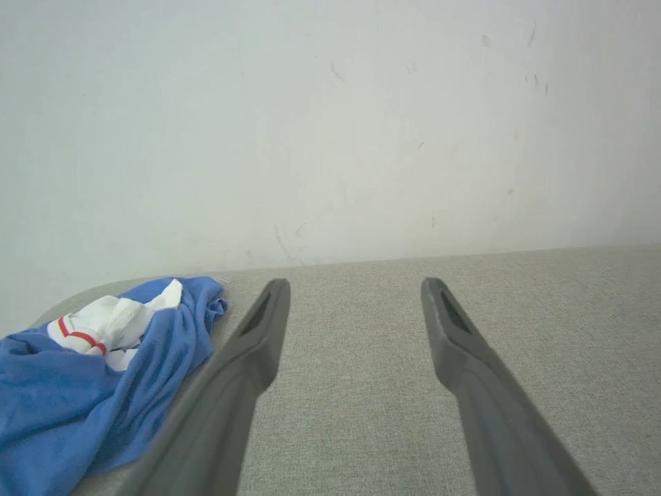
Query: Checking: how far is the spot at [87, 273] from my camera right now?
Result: 25.7 inches
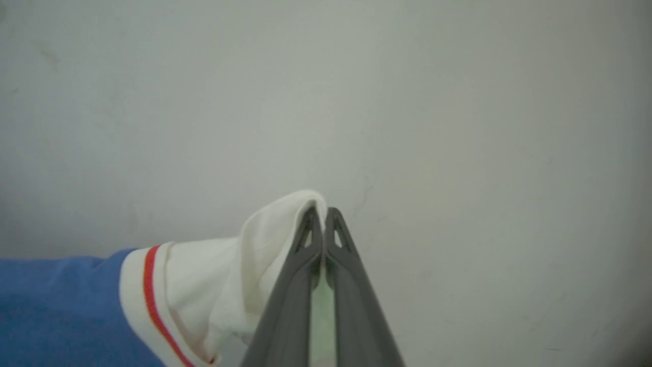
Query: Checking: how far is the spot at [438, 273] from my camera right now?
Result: 12.4 inches
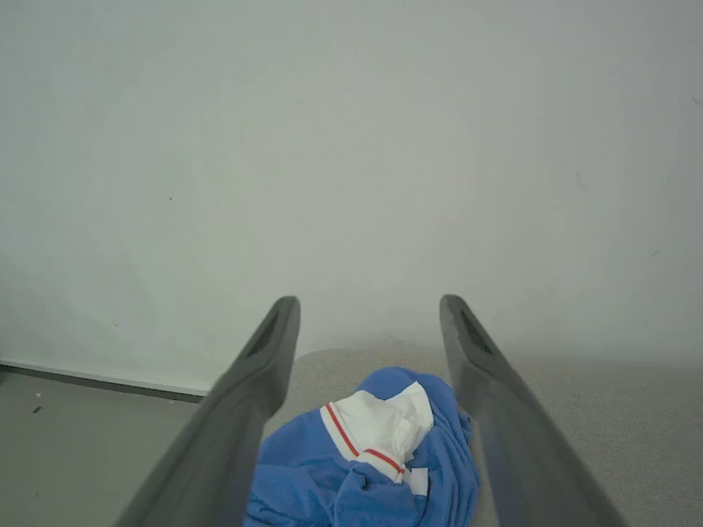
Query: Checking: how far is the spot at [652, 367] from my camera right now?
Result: 22.1 inches
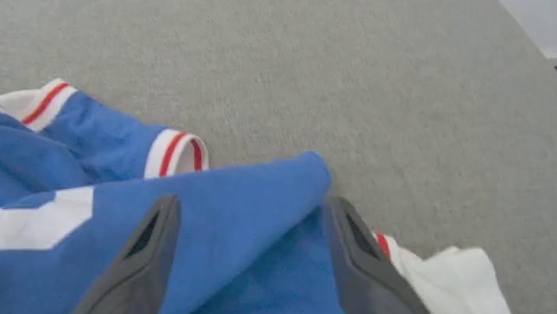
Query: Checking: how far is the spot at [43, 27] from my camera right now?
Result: 11.3 inches
